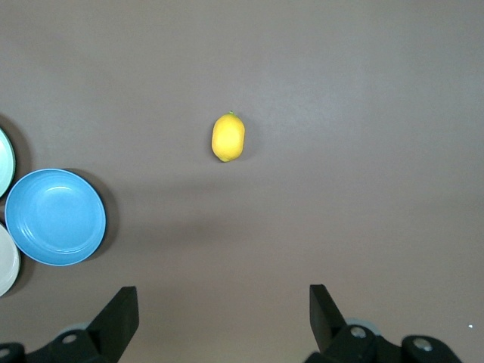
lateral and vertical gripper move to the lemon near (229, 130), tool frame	1.1 cm to the left, 11.0 cm up.
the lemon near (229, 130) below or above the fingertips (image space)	Above.
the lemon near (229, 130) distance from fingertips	37.9 cm.
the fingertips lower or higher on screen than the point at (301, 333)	Higher.
